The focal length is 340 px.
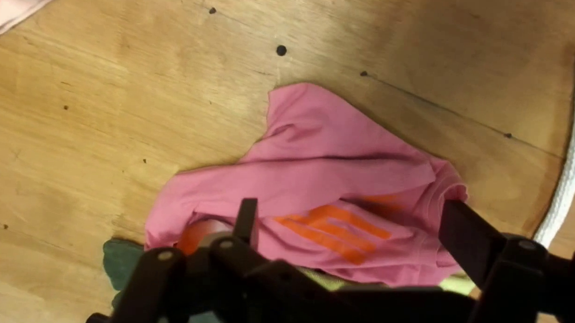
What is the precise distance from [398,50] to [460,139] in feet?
0.327

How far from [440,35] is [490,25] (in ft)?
0.131

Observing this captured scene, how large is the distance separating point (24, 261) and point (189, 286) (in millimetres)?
414

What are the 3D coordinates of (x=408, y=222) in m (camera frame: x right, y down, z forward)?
(0.108, 0.054, 0.306)

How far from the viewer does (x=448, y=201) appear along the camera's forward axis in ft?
0.509

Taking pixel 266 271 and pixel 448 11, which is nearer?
pixel 266 271

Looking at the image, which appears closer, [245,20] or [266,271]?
[266,271]

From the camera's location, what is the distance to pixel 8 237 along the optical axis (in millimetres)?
396

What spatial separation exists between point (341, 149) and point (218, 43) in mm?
147

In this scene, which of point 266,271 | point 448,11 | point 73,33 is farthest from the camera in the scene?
point 73,33

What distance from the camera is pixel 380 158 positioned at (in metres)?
0.311

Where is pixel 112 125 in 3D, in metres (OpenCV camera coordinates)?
(-0.176, -0.036, 0.344)

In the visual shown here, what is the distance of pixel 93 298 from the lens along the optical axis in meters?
0.410

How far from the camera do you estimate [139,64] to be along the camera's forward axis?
0.324 meters

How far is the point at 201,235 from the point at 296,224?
89mm

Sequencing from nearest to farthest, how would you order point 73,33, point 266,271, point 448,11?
point 266,271 → point 448,11 → point 73,33

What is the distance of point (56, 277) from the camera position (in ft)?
1.331

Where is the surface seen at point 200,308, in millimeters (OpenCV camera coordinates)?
(-29, 49, 113)

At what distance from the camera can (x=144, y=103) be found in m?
0.334

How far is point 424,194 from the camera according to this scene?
0.308 meters

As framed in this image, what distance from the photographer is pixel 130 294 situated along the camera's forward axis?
0.089 meters

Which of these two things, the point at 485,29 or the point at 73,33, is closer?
the point at 485,29

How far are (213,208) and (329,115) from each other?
0.141m
